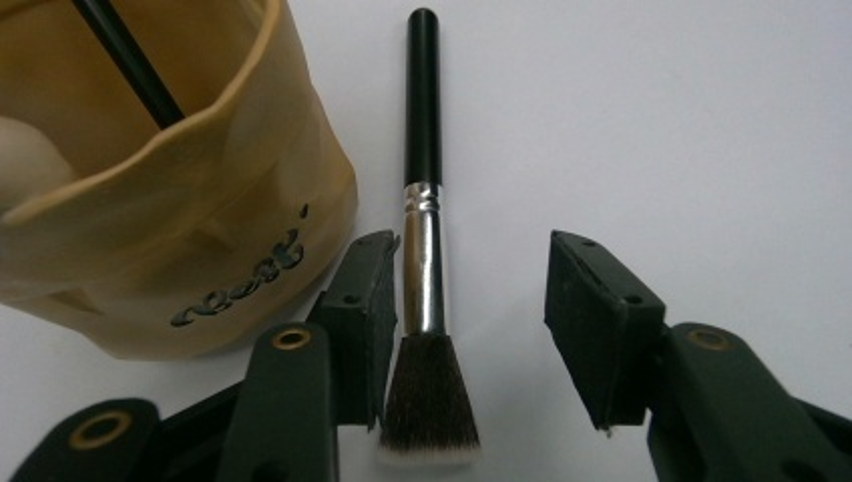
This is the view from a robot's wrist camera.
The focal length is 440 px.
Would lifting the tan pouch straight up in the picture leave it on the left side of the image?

yes

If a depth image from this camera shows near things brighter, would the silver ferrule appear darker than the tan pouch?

yes

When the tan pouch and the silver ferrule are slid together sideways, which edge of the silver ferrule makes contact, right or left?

left

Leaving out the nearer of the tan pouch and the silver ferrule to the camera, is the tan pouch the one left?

no

